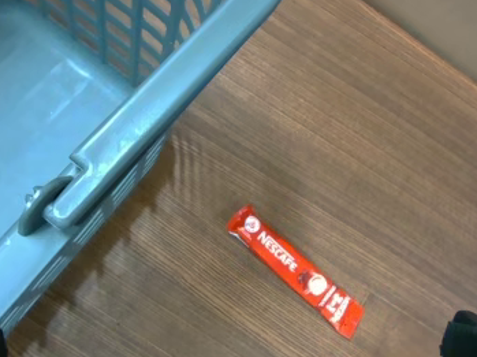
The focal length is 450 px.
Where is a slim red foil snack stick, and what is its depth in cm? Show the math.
Position in the image: (339, 308)
Endpoints: (235, 214), (356, 324)
Size in the image = √((356 - 235)² + (324 - 214)²) = 164 px
True size ≈ 15.5 cm
Depth = focal length · true size / size in the image = 450 · 15.5 / 164 = 42.5 cm
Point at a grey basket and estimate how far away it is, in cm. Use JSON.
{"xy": [4, 55], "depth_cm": 40.4}
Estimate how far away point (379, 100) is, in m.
0.491
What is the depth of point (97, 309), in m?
0.391
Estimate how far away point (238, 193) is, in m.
0.439
